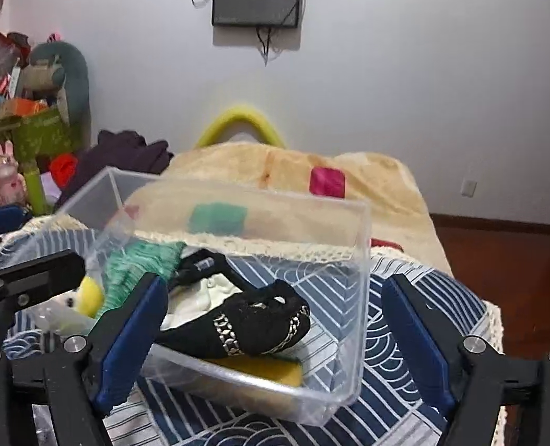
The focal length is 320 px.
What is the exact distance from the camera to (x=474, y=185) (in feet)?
5.144

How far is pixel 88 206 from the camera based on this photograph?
0.269 m

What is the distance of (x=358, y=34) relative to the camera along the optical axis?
1.254m

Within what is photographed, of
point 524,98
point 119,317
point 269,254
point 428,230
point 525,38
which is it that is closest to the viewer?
point 119,317

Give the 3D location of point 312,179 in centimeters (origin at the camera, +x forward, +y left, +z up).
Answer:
(75.2, -8.8, 10.1)

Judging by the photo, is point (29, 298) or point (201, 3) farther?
point (201, 3)

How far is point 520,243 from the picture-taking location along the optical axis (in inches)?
61.78

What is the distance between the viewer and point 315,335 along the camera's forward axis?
0.781 feet

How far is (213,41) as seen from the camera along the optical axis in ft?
4.395

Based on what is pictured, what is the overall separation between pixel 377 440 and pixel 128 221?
30.9 cm

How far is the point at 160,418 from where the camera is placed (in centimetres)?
18.3

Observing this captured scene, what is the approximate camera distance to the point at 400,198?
0.747 m

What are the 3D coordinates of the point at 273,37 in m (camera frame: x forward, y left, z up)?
(1.306, 0.004, 0.847)

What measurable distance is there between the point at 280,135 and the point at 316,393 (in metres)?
1.511

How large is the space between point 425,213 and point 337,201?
0.577 meters

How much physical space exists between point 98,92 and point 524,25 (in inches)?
92.90

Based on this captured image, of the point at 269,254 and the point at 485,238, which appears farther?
the point at 485,238

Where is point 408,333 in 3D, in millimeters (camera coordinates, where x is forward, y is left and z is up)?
(90, -41, -35)

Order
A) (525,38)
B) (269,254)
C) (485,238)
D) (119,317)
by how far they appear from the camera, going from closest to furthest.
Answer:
(119,317) < (269,254) < (525,38) < (485,238)

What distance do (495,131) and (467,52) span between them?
46.0 cm

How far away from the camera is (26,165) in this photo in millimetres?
885

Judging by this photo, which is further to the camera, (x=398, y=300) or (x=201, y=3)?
(x=201, y=3)

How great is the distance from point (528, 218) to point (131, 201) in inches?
87.48
